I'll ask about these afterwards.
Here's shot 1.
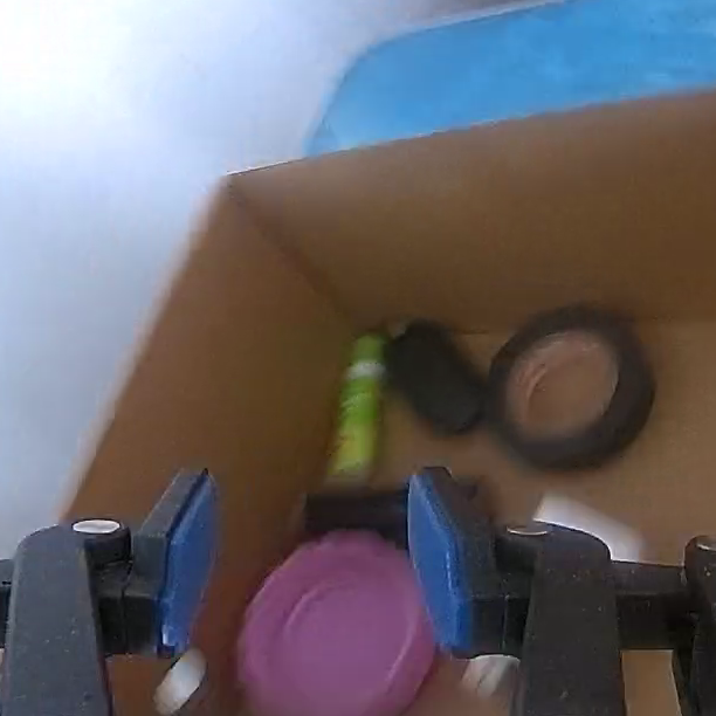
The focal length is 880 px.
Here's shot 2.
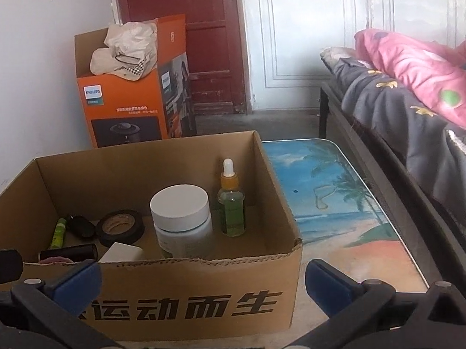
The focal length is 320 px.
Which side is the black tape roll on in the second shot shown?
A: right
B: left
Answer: B: left
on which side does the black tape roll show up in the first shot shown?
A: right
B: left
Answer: A: right
